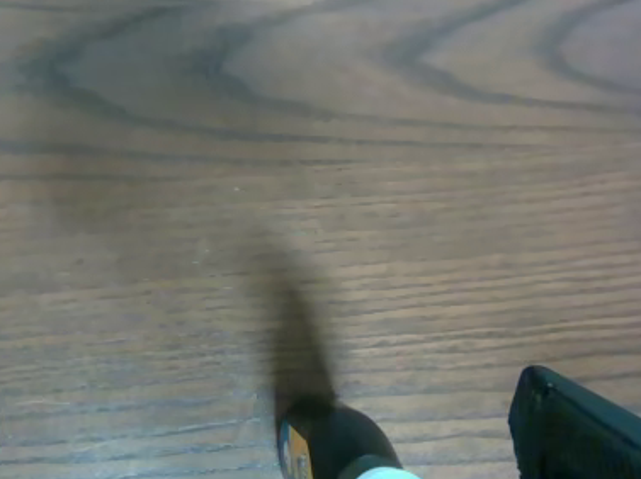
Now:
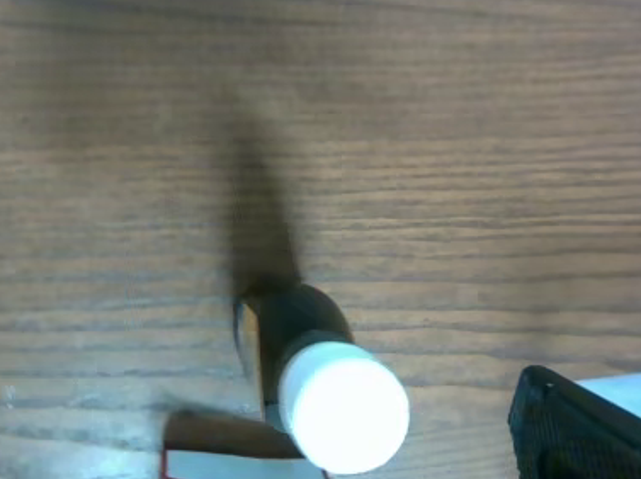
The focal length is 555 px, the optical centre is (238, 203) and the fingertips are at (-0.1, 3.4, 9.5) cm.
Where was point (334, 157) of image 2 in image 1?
[357, 280]
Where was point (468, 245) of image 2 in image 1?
[486, 355]
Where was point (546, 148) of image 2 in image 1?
[546, 261]
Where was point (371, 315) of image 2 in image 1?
[404, 427]
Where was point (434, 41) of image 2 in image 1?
[436, 171]
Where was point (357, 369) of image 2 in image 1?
out of view
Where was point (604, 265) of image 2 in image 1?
[615, 367]
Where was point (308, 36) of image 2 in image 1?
[326, 173]
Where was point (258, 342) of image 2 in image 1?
[310, 467]
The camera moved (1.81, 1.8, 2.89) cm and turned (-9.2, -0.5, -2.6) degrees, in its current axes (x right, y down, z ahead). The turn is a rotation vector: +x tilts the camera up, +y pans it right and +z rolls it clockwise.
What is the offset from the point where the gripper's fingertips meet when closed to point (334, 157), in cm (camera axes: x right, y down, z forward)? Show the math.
In image 1: (357, 280)
Lens distortion: small
With the camera's turn undone = (357, 280) rotated by (9.2, 0.5, 2.6) degrees = (359, 196)
Shift in y = 196 - 157 = 39 px
Pixels from centre = 196 - 203 = -7 px
Depth = (focal length * move down - pixels from centre * move ahead) / shift = (555 * 1.8 - (-7) * 2.89) / 39 = (999 - (-20.23)) / 39 = 1019.23 / 39 = 26.1 cm
Right of the camera = (x - centre x) * depth / focal length = (334 - 238) * 26.1 / 555 = 4.5 cm
Down from the camera = (y - centre y) * depth / focal length = (157 - 203) * 26.1 / 555 = -2.2 cm
From the fingertips = (right, down, depth) - fingertips = (4.5, -2.2, 26.1) - (-0.1, 3.4, 9.5) = (4.6, -5.6, 16.6) cm
Would the fingertips close on that exact spot? no
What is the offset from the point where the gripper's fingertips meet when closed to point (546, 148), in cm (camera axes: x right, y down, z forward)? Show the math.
In image 1: (546, 261)
Lens distortion: small
With the camera's turn undone = (546, 261) rotated by (9.2, 0.5, 2.6) degrees = (550, 186)
Shift in y = 186 - 148 = 38 px
Pixels from centre = 186 - 203 = -17 px
Depth = (focal length * move down - pixels from centre * move ahead) / shift = (555 * 1.8 - (-17) * 2.89) / 38 = (999 - (-49.13)) / 38 = 1048.13 / 38 = 27.6 cm
Right of the camera ~ 15.5 cm
Down from the camera ~ -2.8 cm
From the fingertips = (right, down, depth) - fingertips = (15.5, -2.8, 27.6) - (-0.1, 3.4, 9.5) = (15.6, -6.2, 18.1) cm
Would the fingertips close on that exact spot? no
